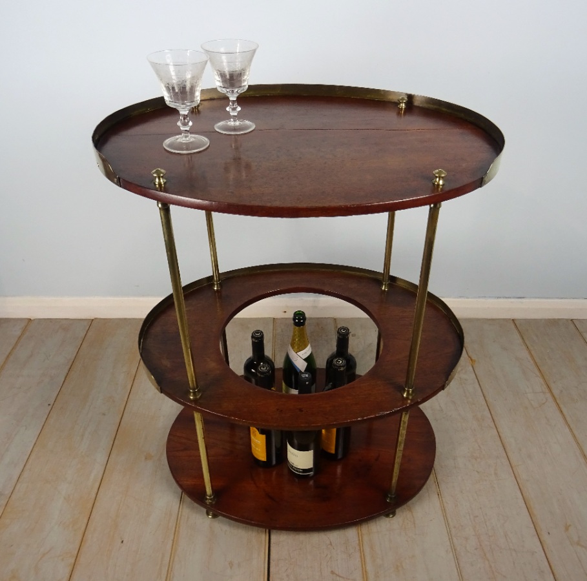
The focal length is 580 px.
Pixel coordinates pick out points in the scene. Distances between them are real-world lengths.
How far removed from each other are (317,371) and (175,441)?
44 cm

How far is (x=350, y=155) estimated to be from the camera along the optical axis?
108 centimetres

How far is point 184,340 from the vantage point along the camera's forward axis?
1125mm

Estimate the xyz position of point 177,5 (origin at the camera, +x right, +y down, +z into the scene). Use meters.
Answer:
(-0.32, -0.77, 1.58)

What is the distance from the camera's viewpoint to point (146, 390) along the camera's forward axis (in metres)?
1.81

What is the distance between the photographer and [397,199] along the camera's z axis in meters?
0.90

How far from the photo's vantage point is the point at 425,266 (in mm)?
1007

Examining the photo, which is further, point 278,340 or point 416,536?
point 278,340

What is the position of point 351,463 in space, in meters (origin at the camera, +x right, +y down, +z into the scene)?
(0.15, 0.44, 1.49)

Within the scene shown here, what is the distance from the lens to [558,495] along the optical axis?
1472 mm

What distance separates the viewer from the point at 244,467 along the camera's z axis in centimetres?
149

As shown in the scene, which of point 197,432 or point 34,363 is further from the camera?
point 34,363

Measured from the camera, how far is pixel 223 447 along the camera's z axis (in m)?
1.55

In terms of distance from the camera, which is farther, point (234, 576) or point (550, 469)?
point (550, 469)

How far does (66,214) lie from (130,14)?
2.19 ft

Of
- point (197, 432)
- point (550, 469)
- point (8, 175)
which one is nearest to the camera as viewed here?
point (197, 432)

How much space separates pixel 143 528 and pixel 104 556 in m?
0.10

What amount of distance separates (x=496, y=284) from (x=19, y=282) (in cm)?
170

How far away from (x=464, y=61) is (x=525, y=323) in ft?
3.11

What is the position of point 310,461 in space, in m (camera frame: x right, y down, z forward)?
(0.04, 0.42, 1.42)

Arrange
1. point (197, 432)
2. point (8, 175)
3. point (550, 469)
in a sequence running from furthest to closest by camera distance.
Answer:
point (8, 175)
point (550, 469)
point (197, 432)

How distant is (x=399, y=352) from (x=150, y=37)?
3.60 feet

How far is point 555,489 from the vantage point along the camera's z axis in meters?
1.49
